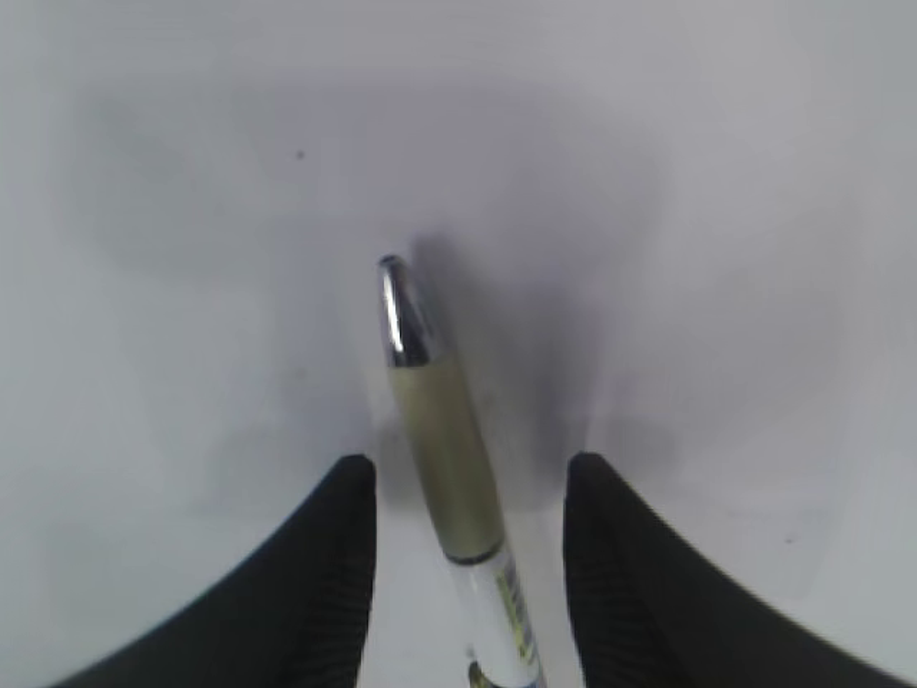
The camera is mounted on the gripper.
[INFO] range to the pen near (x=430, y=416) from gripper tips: 2.1 centimetres
